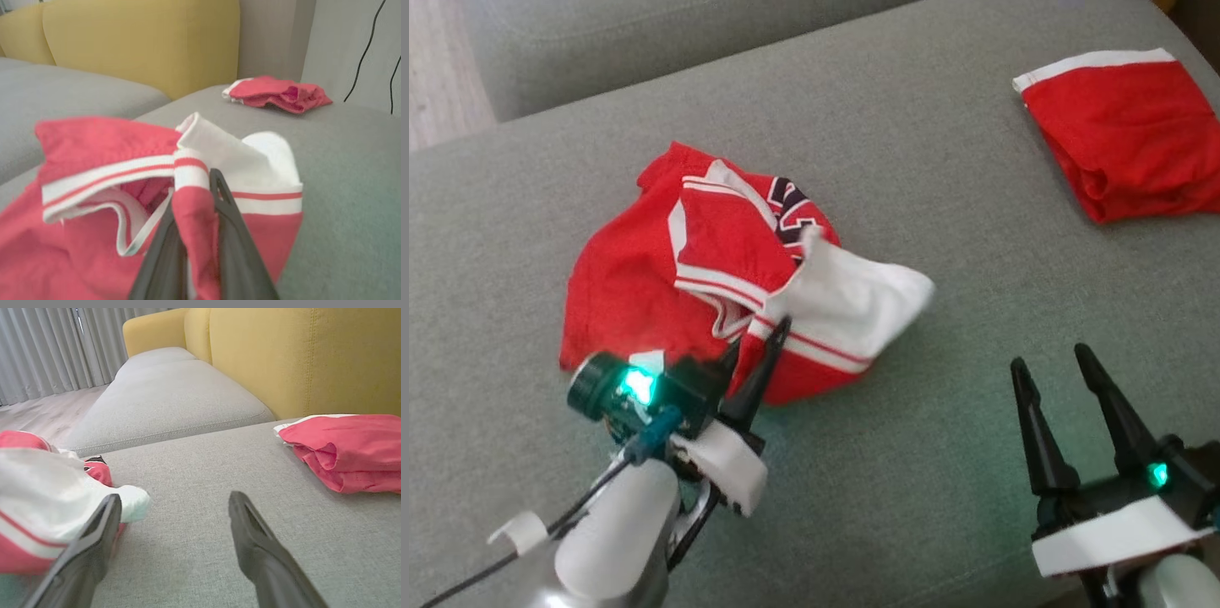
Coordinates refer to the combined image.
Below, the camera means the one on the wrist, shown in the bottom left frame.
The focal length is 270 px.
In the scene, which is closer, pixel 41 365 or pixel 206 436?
pixel 206 436

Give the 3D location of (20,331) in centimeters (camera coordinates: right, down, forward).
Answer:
(-220.3, -155.2, 314.7)

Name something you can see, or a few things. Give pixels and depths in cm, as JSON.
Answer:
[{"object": "backrest", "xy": [312, 333], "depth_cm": 57.2}]

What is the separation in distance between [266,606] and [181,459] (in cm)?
31.7

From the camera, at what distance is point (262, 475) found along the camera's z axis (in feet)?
1.052

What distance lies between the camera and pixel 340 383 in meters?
0.600

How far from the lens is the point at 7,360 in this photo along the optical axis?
3.229 meters

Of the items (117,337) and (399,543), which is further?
(117,337)

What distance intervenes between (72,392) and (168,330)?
1.558 metres

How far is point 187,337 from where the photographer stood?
2.412 m

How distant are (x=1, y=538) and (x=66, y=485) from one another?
58 mm

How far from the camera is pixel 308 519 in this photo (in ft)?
0.825

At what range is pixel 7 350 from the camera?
125.55 inches

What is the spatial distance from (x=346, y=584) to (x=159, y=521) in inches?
6.37

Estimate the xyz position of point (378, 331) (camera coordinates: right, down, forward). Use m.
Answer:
(0.340, -0.243, 0.564)

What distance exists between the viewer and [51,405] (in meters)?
2.854

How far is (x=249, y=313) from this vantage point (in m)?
0.854
